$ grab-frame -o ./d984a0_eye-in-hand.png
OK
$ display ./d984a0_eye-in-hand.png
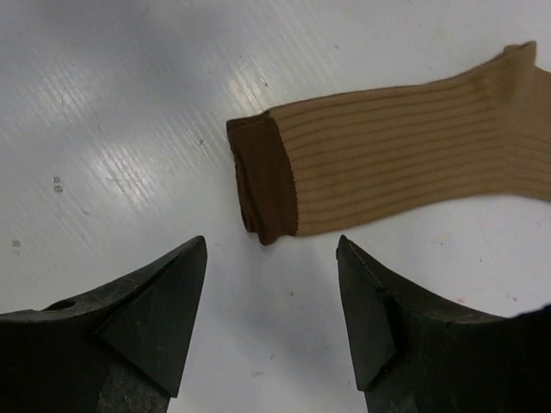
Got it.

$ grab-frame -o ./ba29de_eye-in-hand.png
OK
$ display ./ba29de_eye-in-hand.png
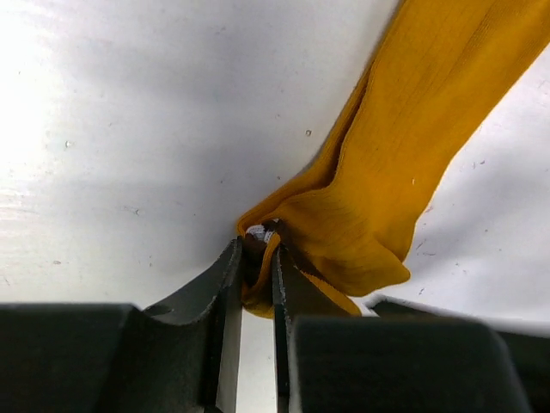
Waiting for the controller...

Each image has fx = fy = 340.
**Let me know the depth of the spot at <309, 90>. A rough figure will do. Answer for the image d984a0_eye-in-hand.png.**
Roughly 20 centimetres

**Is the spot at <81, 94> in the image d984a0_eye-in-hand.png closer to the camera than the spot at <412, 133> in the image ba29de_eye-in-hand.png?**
No

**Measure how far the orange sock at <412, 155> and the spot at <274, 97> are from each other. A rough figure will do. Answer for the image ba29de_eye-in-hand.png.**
Roughly 8 centimetres

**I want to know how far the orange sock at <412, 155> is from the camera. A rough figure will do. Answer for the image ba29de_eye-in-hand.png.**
Roughly 17 centimetres

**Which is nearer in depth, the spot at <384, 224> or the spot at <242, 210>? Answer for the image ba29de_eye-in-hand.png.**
The spot at <242, 210>

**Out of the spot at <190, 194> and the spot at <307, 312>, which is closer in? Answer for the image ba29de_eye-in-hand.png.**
The spot at <307, 312>

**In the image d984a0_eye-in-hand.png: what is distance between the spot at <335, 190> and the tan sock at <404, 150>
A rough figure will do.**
Roughly 5 centimetres

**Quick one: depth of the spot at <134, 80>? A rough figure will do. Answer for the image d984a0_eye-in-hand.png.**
Roughly 19 centimetres

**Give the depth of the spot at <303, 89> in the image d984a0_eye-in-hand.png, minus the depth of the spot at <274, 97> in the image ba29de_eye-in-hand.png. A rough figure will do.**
7 centimetres

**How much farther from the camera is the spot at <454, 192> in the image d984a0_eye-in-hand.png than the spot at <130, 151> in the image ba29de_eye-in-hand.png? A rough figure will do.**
10 centimetres

